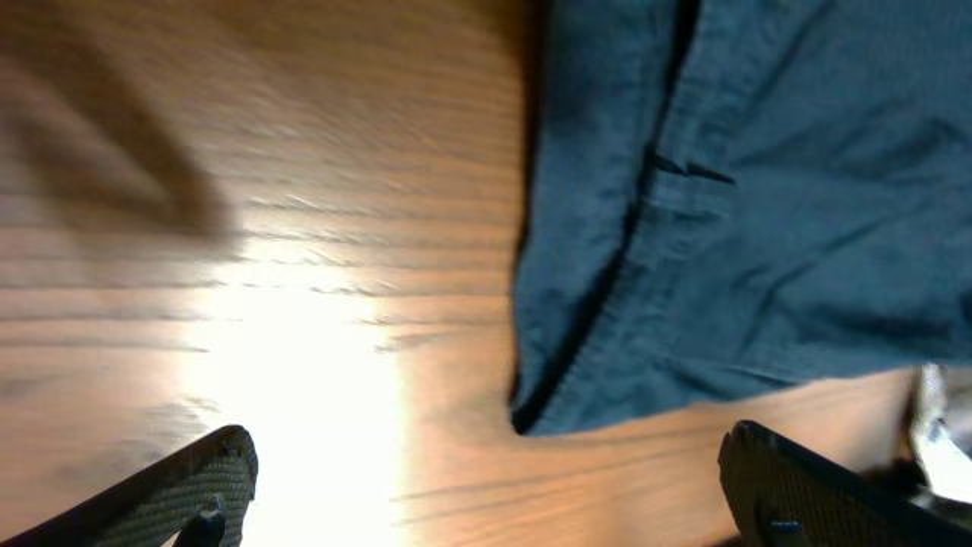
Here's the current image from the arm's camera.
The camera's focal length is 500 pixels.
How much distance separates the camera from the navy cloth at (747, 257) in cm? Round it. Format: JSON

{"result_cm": 21}

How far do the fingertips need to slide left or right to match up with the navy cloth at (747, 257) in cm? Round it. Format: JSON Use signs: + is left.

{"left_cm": -11}

